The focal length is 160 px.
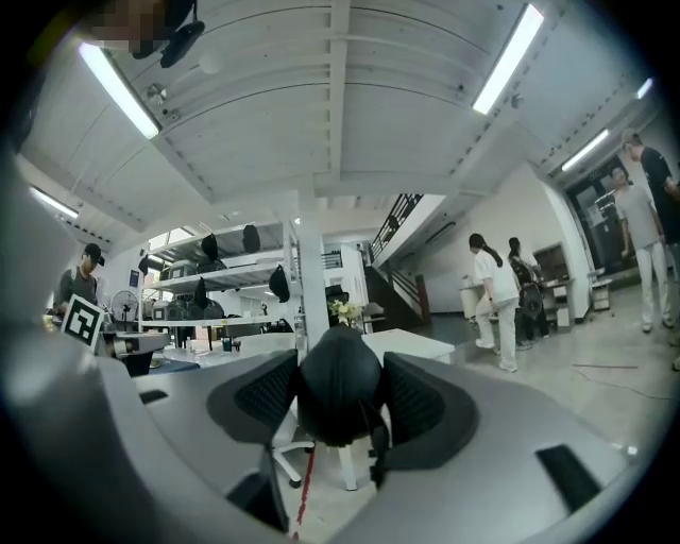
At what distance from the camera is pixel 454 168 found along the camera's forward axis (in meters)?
2.026

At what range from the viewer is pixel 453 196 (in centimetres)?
237.5

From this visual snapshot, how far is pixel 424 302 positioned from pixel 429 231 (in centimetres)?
203.1

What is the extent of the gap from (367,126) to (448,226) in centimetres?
299.7

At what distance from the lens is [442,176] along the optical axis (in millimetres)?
2237

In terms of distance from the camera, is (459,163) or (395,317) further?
(395,317)

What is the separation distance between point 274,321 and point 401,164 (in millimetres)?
2544

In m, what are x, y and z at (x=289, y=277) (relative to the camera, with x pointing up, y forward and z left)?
(-0.029, 1.227, 0.426)

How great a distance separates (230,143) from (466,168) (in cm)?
327.2

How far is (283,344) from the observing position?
1050 mm

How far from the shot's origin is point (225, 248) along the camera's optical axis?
5.204ft

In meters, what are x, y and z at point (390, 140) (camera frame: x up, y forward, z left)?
(1.668, 1.617, -0.587)

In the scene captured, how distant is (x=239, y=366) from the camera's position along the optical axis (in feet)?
0.237

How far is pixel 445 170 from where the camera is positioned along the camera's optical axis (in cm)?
208.3

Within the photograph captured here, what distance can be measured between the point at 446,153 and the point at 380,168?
1.020m

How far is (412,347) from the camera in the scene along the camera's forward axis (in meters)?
0.763

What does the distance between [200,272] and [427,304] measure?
14.458ft

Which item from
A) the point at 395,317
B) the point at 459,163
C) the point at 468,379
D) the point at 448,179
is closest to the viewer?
the point at 468,379

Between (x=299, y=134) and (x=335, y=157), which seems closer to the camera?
(x=299, y=134)

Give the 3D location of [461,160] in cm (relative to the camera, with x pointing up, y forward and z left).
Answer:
(178.0, 185.9, -185.4)

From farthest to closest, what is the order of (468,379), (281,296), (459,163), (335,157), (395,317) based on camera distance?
(395,317) → (459,163) → (335,157) → (281,296) → (468,379)

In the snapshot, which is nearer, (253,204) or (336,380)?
(336,380)

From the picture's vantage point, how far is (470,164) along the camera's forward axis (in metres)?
1.770
